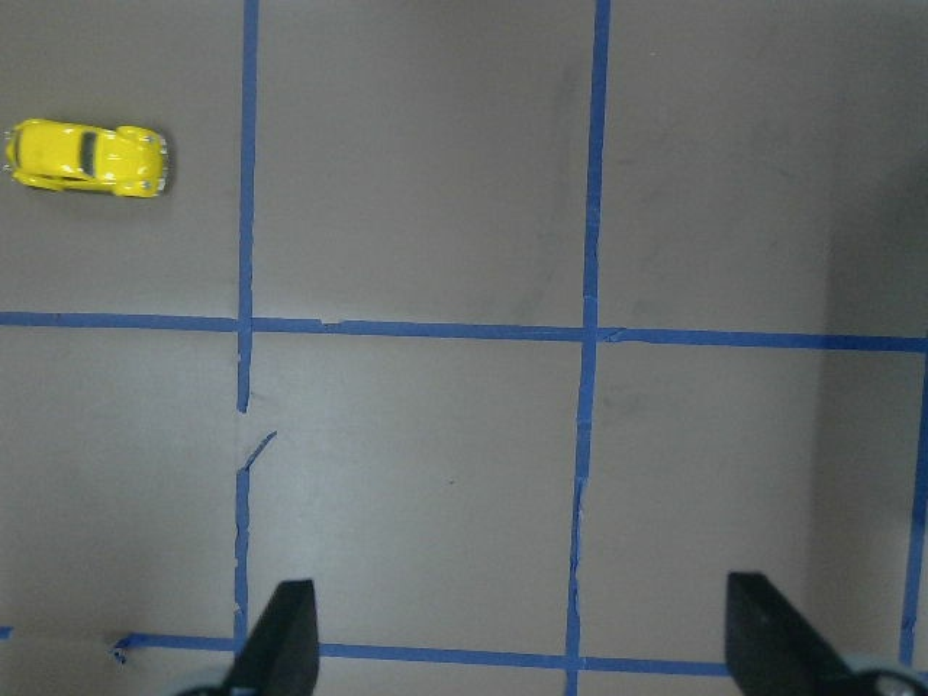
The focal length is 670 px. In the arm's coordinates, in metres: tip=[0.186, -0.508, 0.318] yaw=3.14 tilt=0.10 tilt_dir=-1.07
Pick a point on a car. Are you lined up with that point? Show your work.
Car: at (52, 155)
Where the gripper would land: (507, 425)
Gap right in the image ~ -0.301 m
Gap up in the image ~ 0.190 m
Image right, in the arm's axes = (cos(yaw), sin(yaw)) = (cos(3.14), sin(3.14)) = (-1.000, 0.002)
Image up, in the arm's axes = (-sin(yaw), cos(yaw)) = (-0.002, -1.000)
Move = gap right * image right + gap up * image up = -0.301 * (-1.000, 0.002) + 0.190 * (-0.002, -1.000) = (0.301, -0.191) m
New position = tip + move = (0.186, -0.508) + (0.301, -0.191) = (0.487, -0.699) m
Length of the move = sqrt(0.301**2 + (-0.191)**2) = 0.356 m
Lined up (within 0.02 m)? 0.356 >= 0.02, so no
